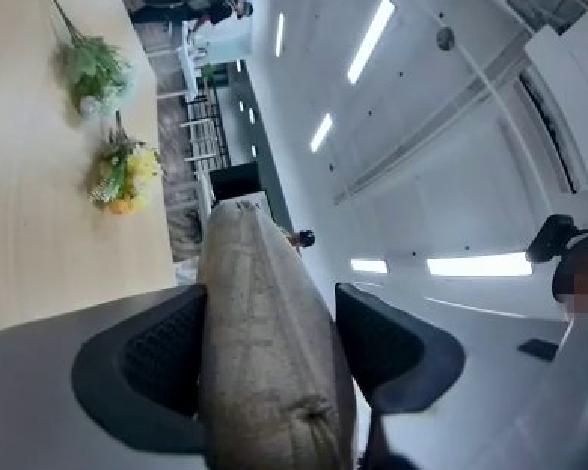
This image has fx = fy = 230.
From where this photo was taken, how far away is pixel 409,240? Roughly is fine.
362 cm
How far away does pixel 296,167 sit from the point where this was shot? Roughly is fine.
513 cm
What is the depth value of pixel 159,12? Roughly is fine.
137 cm
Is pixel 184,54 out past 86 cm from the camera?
yes
